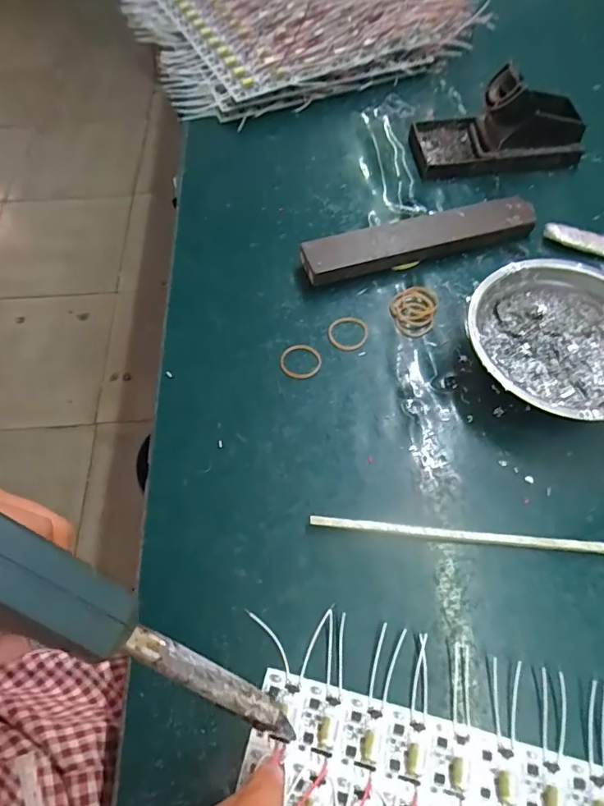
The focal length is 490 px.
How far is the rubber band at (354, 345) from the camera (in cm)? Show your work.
Opposite edges: (327, 334), (368, 334)
Physical span ≈ 3.1 cm
Span in pixels = 368 - 327 = 41 px
Depth = focal length × physical span / span in pixels = 490 × 3.1 / 41 = 37.0 cm
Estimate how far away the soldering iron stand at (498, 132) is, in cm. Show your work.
Opposite edges: (408, 140), (585, 125)
Physical span ≈ 16.1 cm
Span in pixels = √((585 - 408)² + (140 - 125)²) = 178 px
Depth = focal length × physical span / span in pixels = 490 × 16.1 / 178 = 44.3 cm
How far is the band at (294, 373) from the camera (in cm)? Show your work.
Opposite edges: (279, 362), (322, 362)
Physical span ≈ 3.2 cm
Span in pixels = 322 - 279 = 43 px
Depth = focal length × physical span / span in pixels = 490 × 3.2 / 43 = 36.5 cm
